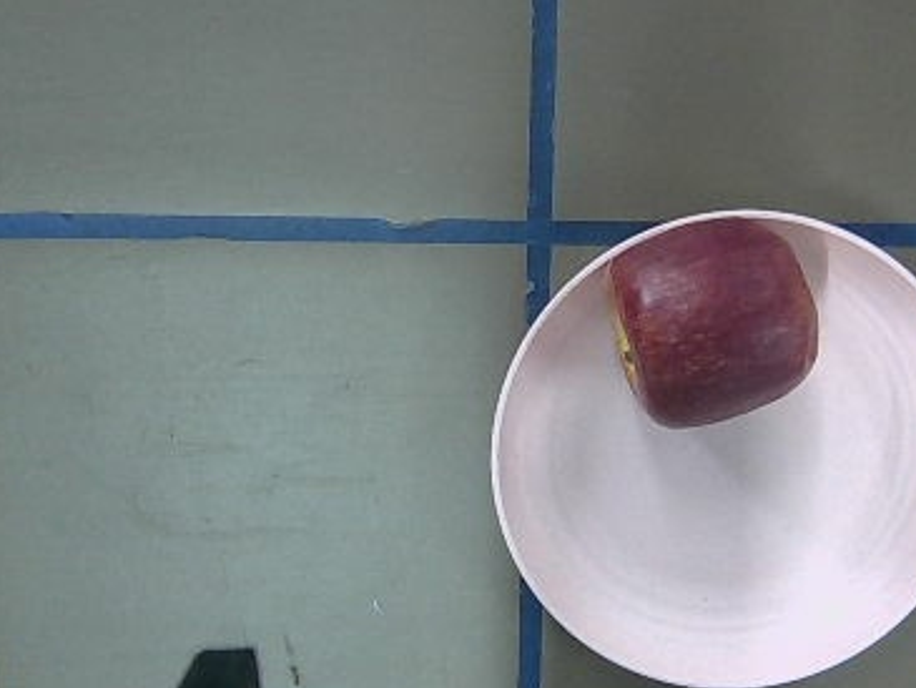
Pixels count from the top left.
To hold on to the bowl @ (x=734, y=556) for as long as possible while panning, which way should the camera go, left or right?
=> right
If the camera pans right, does the apple leave the frame later or earlier than whatever is at the centre right now?
=> later
If the gripper shifted slightly left, as seen from its camera, would its distance to the apple become smaller or larger?
=> larger
